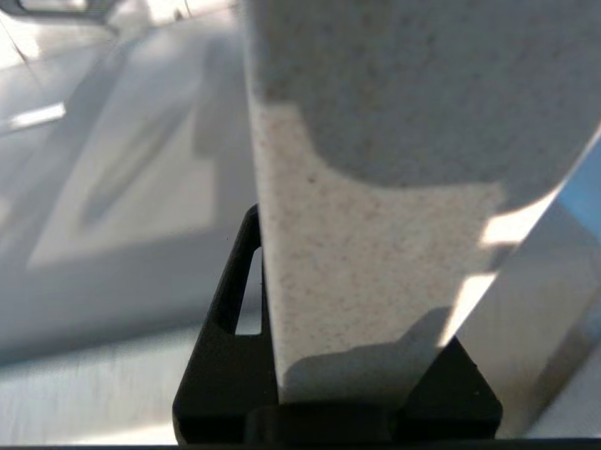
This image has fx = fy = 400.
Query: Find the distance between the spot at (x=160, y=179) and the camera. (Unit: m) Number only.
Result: 0.316
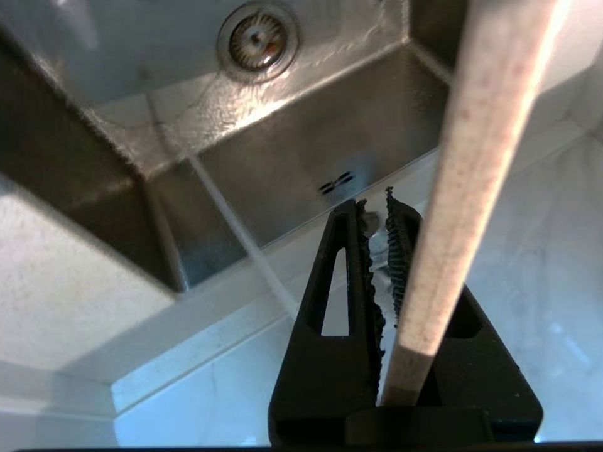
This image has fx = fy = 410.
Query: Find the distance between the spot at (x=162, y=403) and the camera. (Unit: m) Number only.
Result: 0.554
